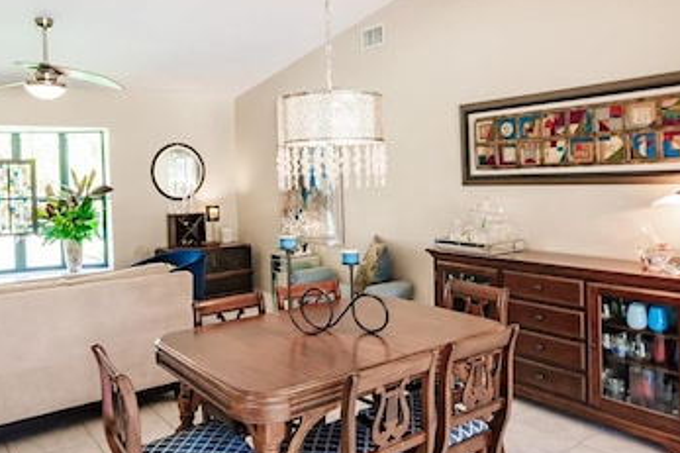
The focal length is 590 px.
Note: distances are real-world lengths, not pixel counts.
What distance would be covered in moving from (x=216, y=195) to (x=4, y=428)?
4199 mm

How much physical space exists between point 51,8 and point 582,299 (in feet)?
13.7

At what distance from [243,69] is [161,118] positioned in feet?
4.02

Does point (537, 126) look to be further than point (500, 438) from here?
Yes

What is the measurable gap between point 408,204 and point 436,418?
3043 mm

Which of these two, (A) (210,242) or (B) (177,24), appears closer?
(B) (177,24)

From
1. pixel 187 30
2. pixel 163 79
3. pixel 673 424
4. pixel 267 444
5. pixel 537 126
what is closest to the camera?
pixel 267 444

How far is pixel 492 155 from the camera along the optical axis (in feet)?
14.6

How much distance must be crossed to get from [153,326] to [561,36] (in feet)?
10.8

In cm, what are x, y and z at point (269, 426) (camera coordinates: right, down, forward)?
(-24, 65, 197)

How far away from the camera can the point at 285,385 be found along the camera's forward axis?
202cm

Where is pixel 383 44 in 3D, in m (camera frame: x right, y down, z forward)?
(0.37, -1.63, 5.18)

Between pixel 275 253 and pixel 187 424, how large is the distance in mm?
4046

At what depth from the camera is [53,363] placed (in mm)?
3402

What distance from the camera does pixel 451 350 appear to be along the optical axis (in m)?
2.15

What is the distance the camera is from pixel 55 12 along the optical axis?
4.27 m

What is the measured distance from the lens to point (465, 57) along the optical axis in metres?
4.55

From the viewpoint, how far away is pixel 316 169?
224 inches

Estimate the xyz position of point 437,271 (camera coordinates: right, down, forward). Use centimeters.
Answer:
(69, 31, 430)

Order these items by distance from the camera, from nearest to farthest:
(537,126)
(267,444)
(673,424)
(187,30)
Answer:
(267,444), (673,424), (537,126), (187,30)

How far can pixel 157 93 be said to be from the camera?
6.70m

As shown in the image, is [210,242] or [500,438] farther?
[210,242]

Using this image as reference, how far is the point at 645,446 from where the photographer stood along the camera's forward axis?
3.43 meters
